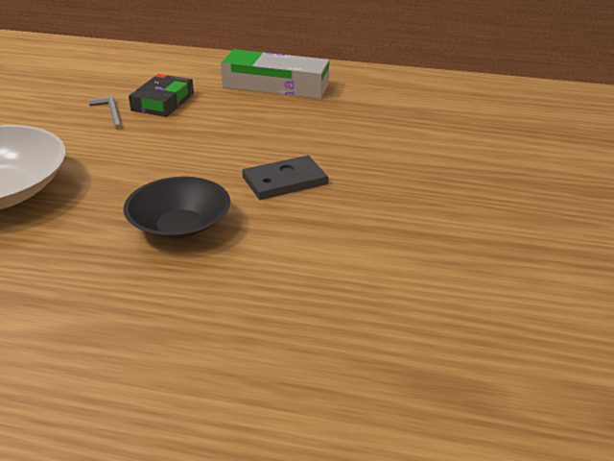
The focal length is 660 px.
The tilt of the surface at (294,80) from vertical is 0 degrees.
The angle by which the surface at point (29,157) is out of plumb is 55 degrees.
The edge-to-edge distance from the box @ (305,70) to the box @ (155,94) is 1.4 inches.
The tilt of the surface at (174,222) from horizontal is 0 degrees.
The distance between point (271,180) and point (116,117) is 7.8 inches.
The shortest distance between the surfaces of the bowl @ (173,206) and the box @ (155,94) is 6.0 inches.
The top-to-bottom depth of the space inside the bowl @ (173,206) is 0.7 inches.
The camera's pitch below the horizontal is 36 degrees.
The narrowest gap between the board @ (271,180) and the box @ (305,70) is 5.4 inches.
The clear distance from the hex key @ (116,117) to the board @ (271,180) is 6.0 inches.
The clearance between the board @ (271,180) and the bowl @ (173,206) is 1.3 inches.
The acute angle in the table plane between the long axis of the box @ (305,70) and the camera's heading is 77 degrees.
